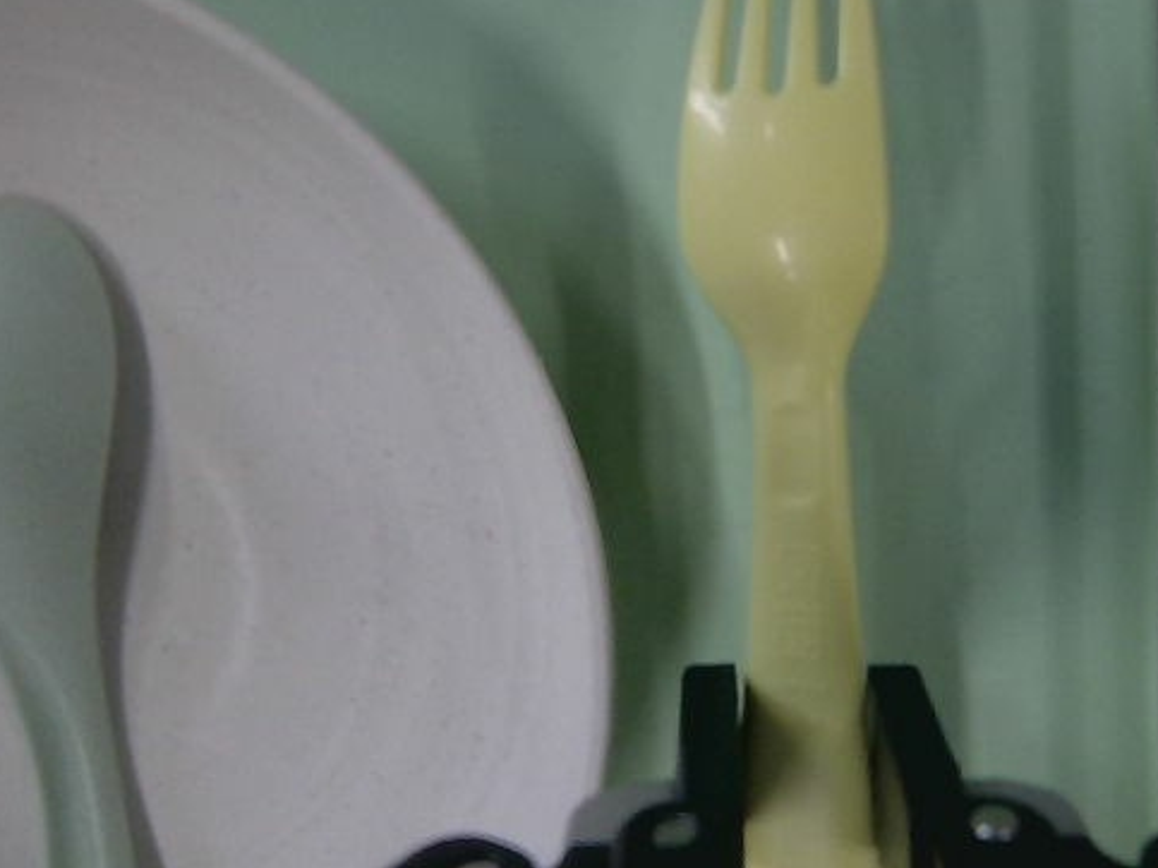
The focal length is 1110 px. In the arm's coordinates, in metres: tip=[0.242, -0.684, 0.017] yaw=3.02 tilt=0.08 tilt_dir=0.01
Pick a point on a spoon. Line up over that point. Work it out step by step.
Spoon: pixel (29, 310)
Spot straight below the gripper: (802, 737)
Offset right in the picture: about -0.118 m
Offset up in the picture: about 0.063 m
Picture right, in the arm's axes = (cos(yaw), sin(yaw)) = (cos(3.02), sin(3.02)) = (-0.993, 0.121)
Picture up, in the arm's axes = (-sin(yaw), cos(yaw)) = (-0.121, -0.993)
Move = offset right * picture right + offset up * picture up = -0.118 * (-0.993, 0.121) + 0.063 * (-0.121, -0.993) = (0.110, -0.077) m
Target = tip + move = (0.242, -0.684) + (0.110, -0.077) = (0.352, -0.761) m
Length of the move = sqrt(0.110^2 + (-0.077)^2) = 0.134 m
Already lined up (within 0.02 m)? 0.134 >= 0.02, so no
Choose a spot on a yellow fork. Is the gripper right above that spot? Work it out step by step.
Yellow fork: pixel (780, 183)
Spot straight below the gripper: (802, 737)
Offset right in the picture: about -0.002 m
Offset up in the picture: about 0.079 m
Picture right, in the arm's axes = (cos(yaw), sin(yaw)) = (cos(3.02), sin(3.02)) = (-0.993, 0.121)
Picture up, in the arm's axes = (-sin(yaw), cos(yaw)) = (-0.121, -0.993)
Move = offset right * picture right + offset up * picture up = -0.002 * (-0.993, 0.121) + 0.079 * (-0.121, -0.993) = (-0.008, -0.079) m
Target = tip + move = (0.242, -0.684) + (-0.008, -0.079) = (0.234, -0.763) m
Length of the move = sqrt((-0.008)^2 + (-0.079)^2) = 0.079 m
Lined up (within 0.02 m)? 0.079 >= 0.02, so no
